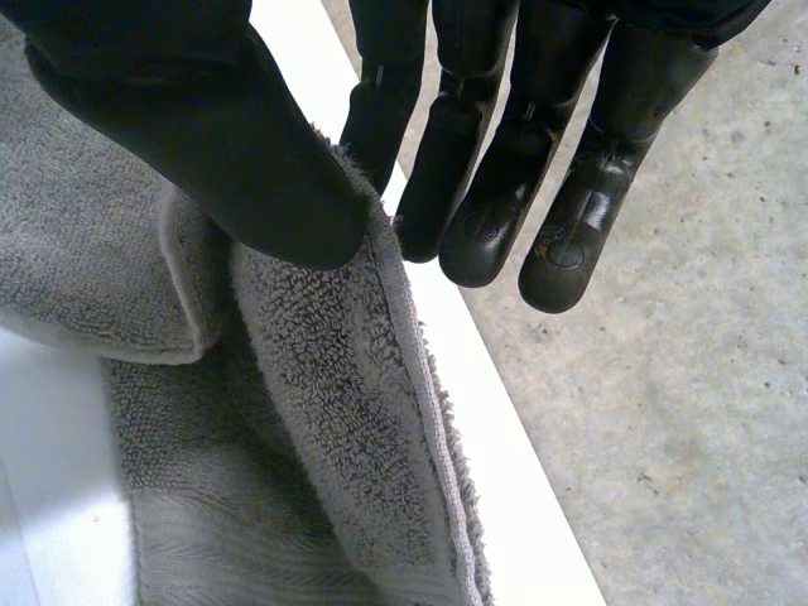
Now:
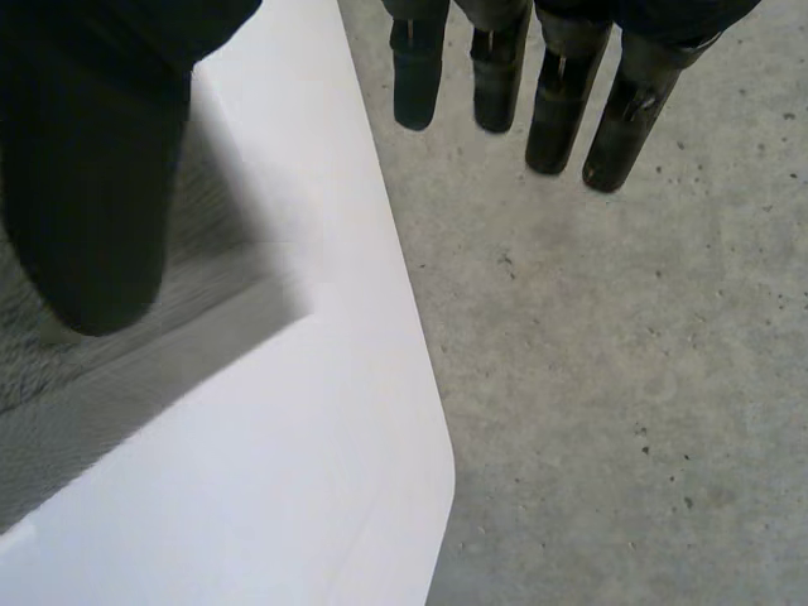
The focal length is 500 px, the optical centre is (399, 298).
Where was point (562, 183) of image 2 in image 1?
[679, 406]
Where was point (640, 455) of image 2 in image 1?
out of view
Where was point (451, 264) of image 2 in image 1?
[594, 486]
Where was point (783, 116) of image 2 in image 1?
out of view
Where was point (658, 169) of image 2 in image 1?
[766, 385]
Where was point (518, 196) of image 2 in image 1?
[641, 420]
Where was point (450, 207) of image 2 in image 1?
[582, 436]
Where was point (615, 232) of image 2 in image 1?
[744, 444]
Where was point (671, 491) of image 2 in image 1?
out of view
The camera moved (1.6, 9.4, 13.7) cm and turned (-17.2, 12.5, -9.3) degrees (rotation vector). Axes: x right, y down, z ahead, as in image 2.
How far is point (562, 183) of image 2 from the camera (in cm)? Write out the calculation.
Same point in image 1: (679, 406)
Lens distortion: small
Corrected for the turn = (679, 406) rotated by (17.2, -12.5, 9.3) degrees = (537, 282)
Parallax in y = 282 - 183 = 99 px
Pixels from centre = 282 - 298 = -16 px
Depth = (focal length * move down - pixels from centre * move ahead) / parallax = (500 * 9.4 - (-16) * 13.7) / 99 = (4700 - (-219.2)) / 99 = 4919.2 / 99 = 49.7 cm
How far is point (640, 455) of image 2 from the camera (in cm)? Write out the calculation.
Same point in image 1: out of view, so can't triangulate
Depth ~ 53.0 cm
